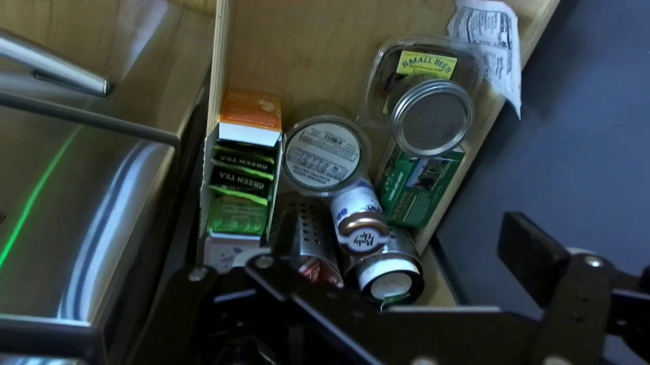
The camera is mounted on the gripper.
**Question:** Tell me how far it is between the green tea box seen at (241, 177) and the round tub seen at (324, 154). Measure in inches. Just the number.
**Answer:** 4.2

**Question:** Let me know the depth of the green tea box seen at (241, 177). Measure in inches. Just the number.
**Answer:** 15.8

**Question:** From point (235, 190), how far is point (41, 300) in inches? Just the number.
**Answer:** 8.1

